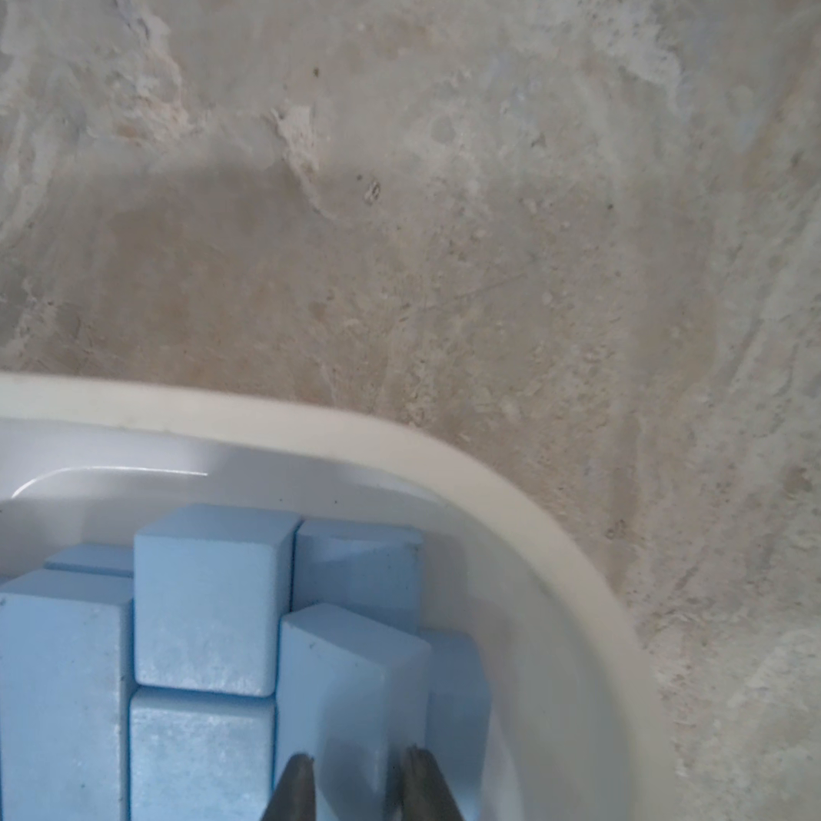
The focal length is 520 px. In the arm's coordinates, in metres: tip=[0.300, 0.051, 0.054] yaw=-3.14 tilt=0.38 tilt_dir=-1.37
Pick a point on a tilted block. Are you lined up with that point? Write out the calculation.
Tilted block: at (344, 669)
Spot straight below the gripper: (361, 775)
Error right in the image: about -0.003 m
Error up in the image: about 0.018 m
Image right, in the arm's axes = (cos(yaw), sin(yaw)) = (cos(-3.14), sin(-3.14)) = (-1.000, -0.002)
Image up, in the arm's axes = (-sin(yaw), cos(yaw)) = (0.002, -1.000)
Move = error right * image right + error up * image up = -0.003 * (-1.000, -0.002) + 0.018 * (0.002, -1.000) = (0.003, -0.018) m
New position = tip + move = (0.300, 0.051) + (0.003, -0.018) = (0.303, 0.033) m
Length of the move = sqrt(0.003^2 + (-0.018)^2) = 0.018 m
Lined up (within 0.02 m)? 0.018 < 0.02, so yes
